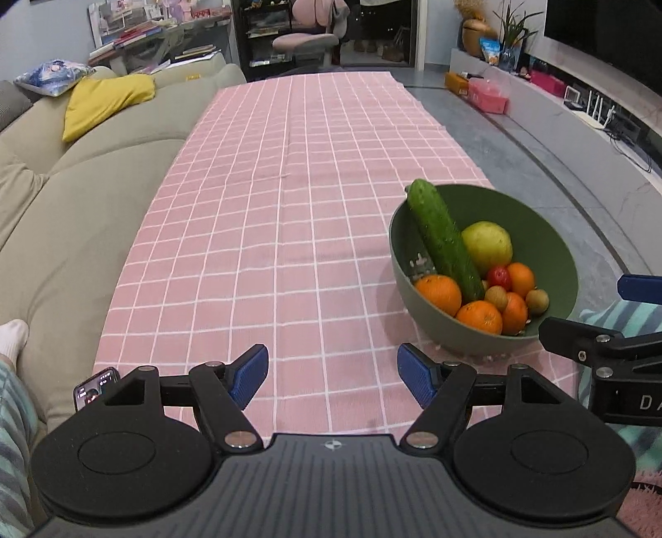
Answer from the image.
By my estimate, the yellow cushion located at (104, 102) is 83.5 centimeters from the camera.
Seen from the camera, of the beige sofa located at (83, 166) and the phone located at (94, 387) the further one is the beige sofa.
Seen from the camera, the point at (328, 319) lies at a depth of 30.7 centimeters.
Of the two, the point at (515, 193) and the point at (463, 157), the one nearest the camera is the point at (463, 157).
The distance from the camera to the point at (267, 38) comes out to 203.1 centimeters.
